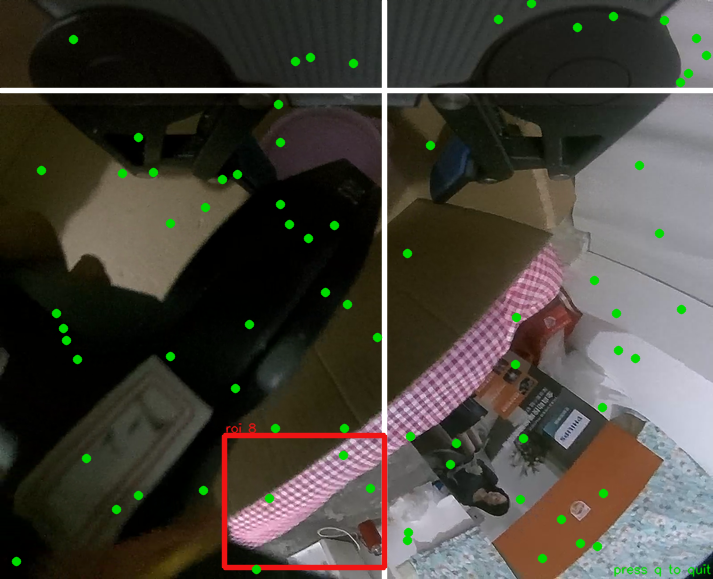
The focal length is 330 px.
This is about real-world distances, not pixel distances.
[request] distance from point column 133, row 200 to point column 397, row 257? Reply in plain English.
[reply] It comes to 6.5 in.
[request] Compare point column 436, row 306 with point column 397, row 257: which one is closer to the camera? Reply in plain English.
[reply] Should be point column 436, row 306.
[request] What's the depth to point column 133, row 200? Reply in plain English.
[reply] Depth: 6.4 in.
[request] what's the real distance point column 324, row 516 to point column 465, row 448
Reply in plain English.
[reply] Just about 28.7 in.
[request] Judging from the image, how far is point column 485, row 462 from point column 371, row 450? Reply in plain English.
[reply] Just about 28.0 in.
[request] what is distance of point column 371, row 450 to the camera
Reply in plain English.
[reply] Looks like 11.6 in.
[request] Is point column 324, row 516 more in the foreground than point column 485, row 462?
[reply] nope
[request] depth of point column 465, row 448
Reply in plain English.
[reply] Approximately 33.7 in.
